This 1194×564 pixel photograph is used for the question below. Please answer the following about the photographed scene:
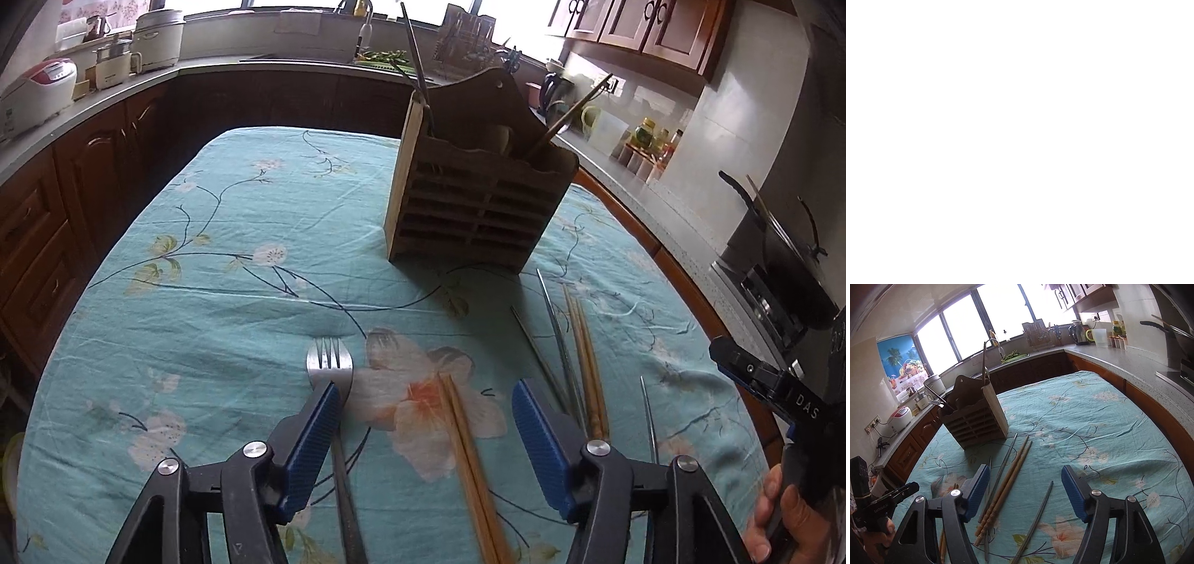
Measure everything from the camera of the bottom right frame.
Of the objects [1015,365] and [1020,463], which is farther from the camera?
[1015,365]

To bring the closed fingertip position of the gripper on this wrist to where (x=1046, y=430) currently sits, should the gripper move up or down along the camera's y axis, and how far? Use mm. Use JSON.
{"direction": "up", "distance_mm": 39}

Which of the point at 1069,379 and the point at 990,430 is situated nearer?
the point at 990,430

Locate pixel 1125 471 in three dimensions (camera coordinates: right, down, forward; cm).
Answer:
(15.9, 6.2, 15.5)

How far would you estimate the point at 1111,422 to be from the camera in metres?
0.245

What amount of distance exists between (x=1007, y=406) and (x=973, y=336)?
74.01 inches

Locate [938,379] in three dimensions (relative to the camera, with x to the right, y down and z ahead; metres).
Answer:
(-1.152, -0.690, 1.393)

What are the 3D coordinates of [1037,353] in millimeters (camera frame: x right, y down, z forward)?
(137, -812, 1197)

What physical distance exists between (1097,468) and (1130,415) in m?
0.170

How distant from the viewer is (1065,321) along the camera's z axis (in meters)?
1.345

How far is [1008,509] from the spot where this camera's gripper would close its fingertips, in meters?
0.107

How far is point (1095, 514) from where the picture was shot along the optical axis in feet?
0.174

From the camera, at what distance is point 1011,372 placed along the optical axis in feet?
4.018

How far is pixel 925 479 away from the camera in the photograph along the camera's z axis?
0.305 metres

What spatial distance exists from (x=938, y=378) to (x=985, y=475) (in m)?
1.870

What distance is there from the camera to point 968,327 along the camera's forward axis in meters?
1.430

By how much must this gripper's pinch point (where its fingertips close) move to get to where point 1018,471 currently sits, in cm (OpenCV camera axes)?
(-1.2, 3.8, 11.0)

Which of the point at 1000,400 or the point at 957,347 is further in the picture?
the point at 957,347

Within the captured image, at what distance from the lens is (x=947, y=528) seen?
0.043m

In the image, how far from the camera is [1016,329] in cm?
147.3

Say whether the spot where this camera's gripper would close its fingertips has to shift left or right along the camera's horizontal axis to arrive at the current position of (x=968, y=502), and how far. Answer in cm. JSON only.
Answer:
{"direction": "left", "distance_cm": 3.5}

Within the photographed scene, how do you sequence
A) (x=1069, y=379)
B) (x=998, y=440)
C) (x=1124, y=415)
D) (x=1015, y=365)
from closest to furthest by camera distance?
(x=1124, y=415) < (x=998, y=440) < (x=1069, y=379) < (x=1015, y=365)

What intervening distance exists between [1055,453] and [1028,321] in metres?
1.978

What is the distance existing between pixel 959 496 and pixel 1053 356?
131.0cm

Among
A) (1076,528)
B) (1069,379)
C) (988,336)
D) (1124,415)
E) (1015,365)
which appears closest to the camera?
(1076,528)

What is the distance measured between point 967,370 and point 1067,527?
6.889 feet

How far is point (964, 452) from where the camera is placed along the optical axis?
347 mm
